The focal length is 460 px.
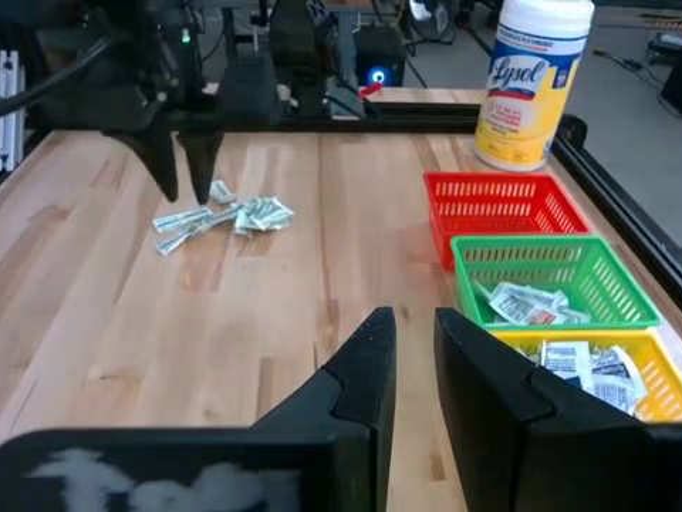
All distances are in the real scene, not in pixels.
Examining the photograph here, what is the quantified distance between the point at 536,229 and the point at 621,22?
4.96 metres

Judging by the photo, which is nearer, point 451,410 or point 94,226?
point 451,410

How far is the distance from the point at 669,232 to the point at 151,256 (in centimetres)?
225.2

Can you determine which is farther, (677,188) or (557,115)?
(677,188)

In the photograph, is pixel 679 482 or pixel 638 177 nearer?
pixel 679 482

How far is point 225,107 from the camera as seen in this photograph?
1.148ft

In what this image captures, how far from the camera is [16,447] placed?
0.120ft

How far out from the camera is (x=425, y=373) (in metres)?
0.38

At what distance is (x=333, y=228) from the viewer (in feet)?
1.71

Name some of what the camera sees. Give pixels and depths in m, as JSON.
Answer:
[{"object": "loose packets", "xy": [225, 215], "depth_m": 0.527}]

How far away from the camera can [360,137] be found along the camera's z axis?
0.70 metres

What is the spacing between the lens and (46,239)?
500 millimetres

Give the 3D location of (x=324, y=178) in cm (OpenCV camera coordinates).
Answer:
(-2.0, -10.0, 60.4)

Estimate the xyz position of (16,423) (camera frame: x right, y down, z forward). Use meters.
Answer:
(-0.227, 0.117, 0.343)

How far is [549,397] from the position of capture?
6.2cm

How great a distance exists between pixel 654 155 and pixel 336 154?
104.45 inches

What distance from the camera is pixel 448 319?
0.10 m

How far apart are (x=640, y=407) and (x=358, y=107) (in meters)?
0.55
